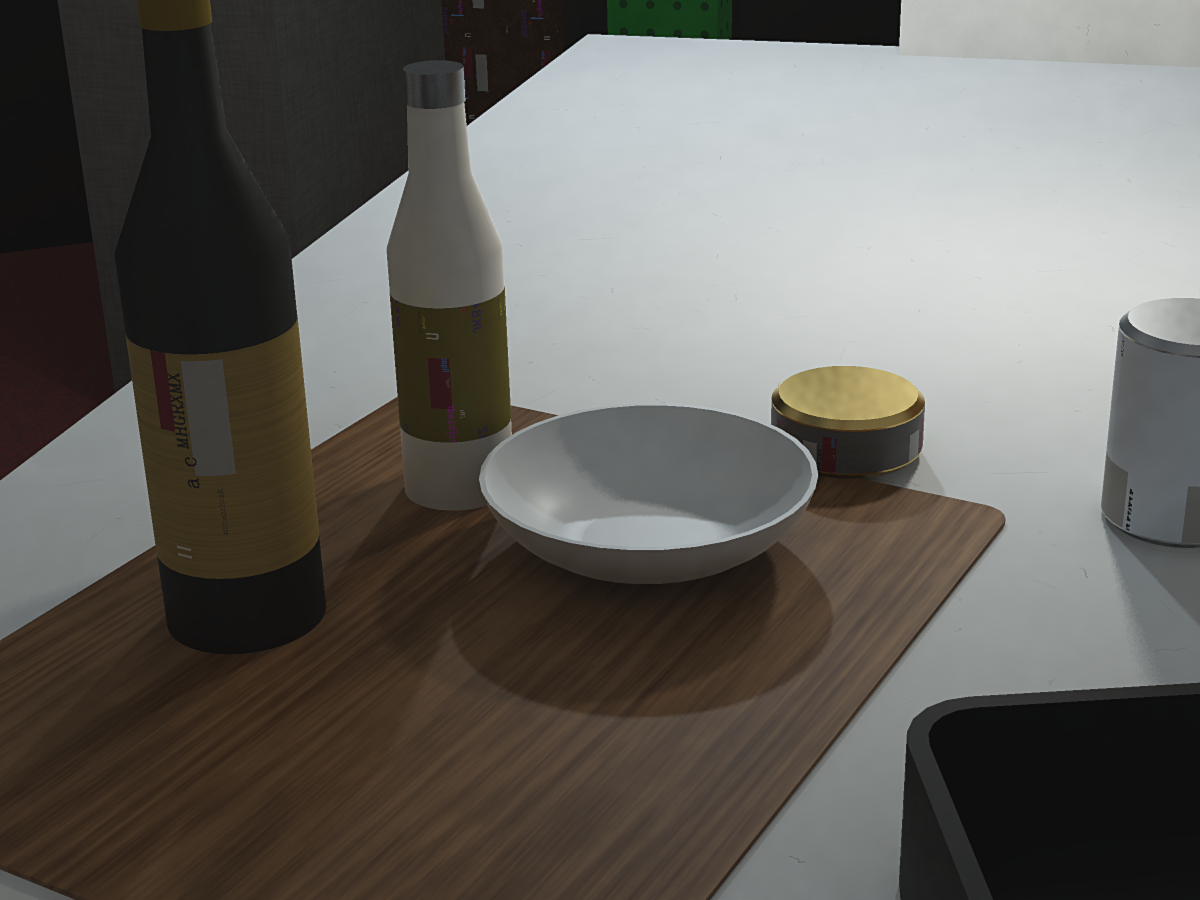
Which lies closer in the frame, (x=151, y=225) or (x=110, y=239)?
(x=151, y=225)

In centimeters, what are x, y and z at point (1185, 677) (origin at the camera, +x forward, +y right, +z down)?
(82.8, 26.1, 10.2)

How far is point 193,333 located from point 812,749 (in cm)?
31.7

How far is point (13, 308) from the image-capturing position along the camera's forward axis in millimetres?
3367

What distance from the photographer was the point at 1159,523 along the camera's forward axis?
933 millimetres

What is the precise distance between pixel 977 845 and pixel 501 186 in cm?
92.9

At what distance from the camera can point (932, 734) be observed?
68.0cm

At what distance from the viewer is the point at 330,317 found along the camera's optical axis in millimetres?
1268

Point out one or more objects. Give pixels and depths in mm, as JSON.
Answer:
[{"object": "can", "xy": [852, 419], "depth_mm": 1000}, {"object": "bowl", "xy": [648, 490], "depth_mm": 992}]

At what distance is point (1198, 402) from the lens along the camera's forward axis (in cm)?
90.0

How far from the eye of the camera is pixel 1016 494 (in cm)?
99.8

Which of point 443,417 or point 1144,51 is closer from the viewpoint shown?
point 443,417

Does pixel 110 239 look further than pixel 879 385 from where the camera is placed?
Yes

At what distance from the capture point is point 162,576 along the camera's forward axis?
34.12 inches

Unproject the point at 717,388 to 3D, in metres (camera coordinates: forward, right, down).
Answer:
(1.139, 0.072, -0.038)

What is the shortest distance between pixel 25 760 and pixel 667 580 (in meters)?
0.300

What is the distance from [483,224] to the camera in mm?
942

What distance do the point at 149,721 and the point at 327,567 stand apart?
0.150 meters
